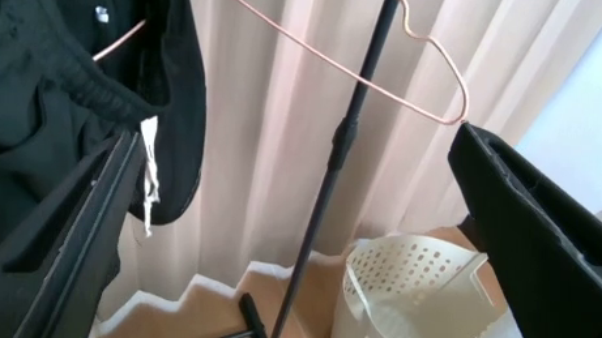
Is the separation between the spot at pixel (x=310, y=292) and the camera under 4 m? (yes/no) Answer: yes
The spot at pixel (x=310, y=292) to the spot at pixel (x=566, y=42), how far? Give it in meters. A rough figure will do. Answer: 1.1
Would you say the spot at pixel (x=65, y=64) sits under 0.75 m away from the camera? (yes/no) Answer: yes
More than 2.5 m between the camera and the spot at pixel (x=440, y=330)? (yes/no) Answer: no
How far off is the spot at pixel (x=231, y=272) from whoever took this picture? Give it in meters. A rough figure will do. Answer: 1.3
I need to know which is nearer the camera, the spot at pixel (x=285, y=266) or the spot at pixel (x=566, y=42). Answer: spot at pixel (x=566, y=42)
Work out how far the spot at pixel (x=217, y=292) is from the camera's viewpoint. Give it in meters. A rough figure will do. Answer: 1.4
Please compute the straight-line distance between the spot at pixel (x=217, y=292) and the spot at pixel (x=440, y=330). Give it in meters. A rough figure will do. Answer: 0.7
